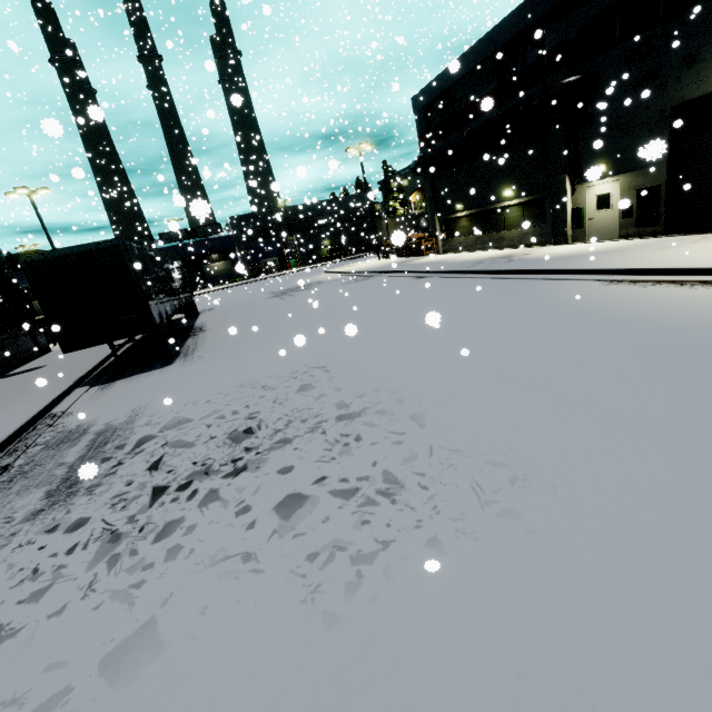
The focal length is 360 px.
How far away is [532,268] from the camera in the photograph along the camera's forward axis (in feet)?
42.1

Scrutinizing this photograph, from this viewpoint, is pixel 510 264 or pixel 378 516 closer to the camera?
pixel 378 516

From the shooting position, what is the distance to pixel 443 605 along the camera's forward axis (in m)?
2.52

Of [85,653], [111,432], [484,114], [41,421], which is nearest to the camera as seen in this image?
[85,653]

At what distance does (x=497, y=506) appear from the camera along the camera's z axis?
3258 mm

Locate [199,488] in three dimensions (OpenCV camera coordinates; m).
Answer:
(-1.99, 1.69, 4.53)

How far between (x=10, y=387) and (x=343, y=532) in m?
14.8

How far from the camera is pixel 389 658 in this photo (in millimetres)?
2271

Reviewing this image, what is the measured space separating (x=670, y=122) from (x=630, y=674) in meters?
18.2

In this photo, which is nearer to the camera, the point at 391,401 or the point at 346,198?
the point at 391,401

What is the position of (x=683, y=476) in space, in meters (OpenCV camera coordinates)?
(2.88, 1.06, 3.13)

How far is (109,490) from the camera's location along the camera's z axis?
496cm

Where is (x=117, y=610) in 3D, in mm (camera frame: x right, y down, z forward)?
(-2053, 2187, 3062)

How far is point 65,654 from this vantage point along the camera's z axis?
2771 mm

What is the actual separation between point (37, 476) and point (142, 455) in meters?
1.84

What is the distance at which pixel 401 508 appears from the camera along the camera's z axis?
11.4 feet

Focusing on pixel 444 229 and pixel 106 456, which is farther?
pixel 444 229

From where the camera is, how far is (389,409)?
17.9ft

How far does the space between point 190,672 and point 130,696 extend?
0.40 metres

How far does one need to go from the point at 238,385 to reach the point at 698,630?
304 inches

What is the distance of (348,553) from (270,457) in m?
2.11

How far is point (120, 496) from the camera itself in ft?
15.6

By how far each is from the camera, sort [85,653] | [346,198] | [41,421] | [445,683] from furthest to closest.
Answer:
[346,198], [41,421], [85,653], [445,683]
